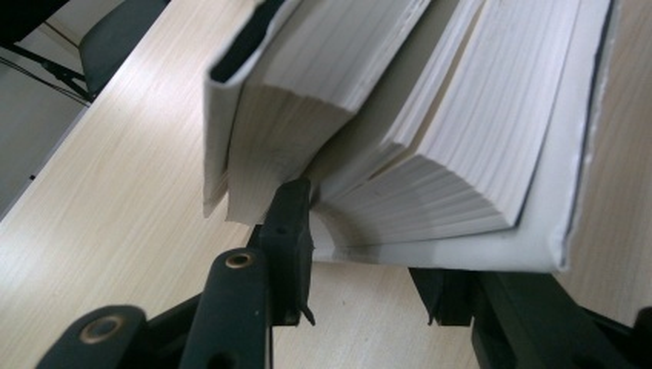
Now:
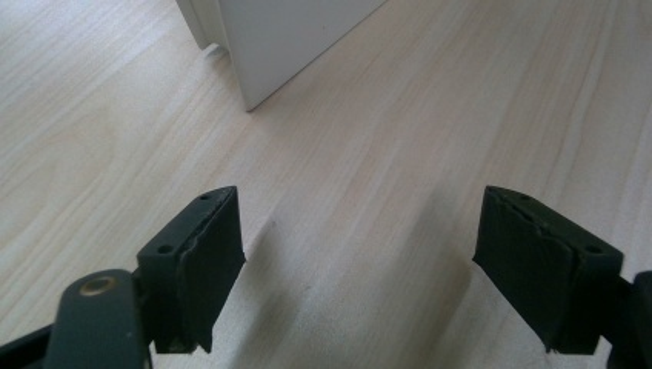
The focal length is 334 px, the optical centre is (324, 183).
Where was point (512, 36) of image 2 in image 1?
hidden
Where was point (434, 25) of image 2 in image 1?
hidden
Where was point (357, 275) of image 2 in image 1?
[395, 332]
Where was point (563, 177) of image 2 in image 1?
hidden
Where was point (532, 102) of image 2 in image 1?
hidden
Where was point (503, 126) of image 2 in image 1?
hidden
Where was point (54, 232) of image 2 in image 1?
hidden
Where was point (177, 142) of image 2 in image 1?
hidden
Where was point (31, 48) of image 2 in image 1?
[201, 208]
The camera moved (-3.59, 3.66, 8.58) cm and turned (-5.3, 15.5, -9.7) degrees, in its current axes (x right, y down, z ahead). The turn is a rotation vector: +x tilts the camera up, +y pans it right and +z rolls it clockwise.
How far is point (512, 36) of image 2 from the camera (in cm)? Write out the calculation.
Same point in image 1: hidden, so can't triangulate
Estimated depth ≈ 14.3 cm
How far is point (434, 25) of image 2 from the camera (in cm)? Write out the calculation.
Same point in image 1: hidden, so can't triangulate
Estimated depth ≈ 14.8 cm
